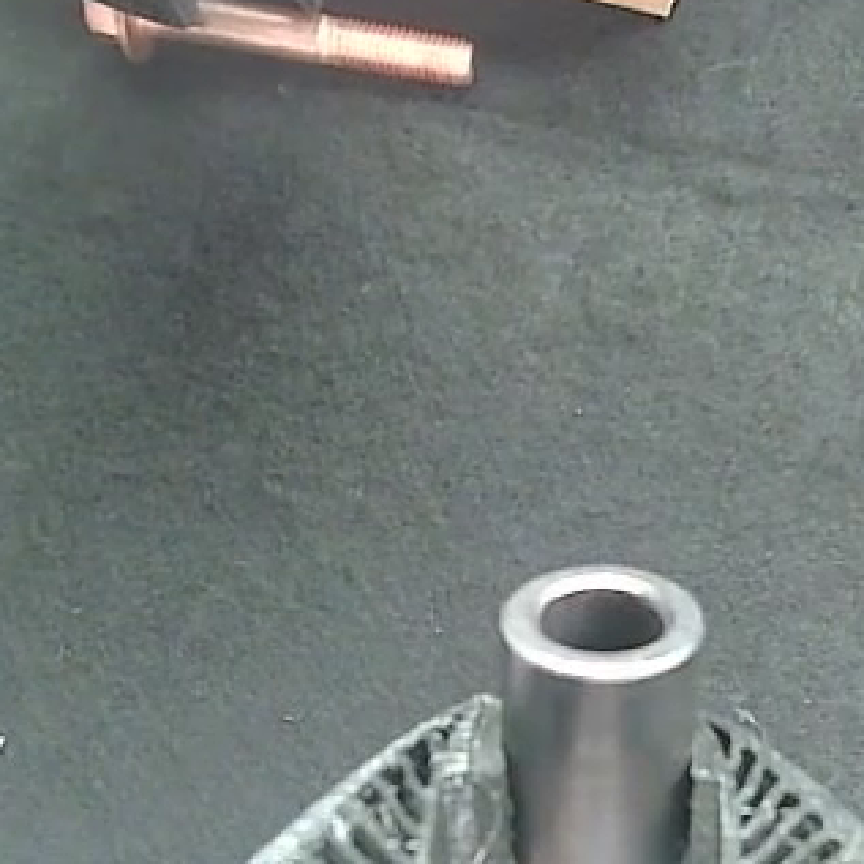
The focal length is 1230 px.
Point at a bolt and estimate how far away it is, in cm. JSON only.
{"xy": [276, 44], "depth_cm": 26.1}
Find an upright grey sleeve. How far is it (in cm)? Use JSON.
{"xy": [603, 748], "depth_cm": 11.7}
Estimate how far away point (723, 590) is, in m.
0.251
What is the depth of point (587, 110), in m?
0.261
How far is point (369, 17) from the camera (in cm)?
26.2
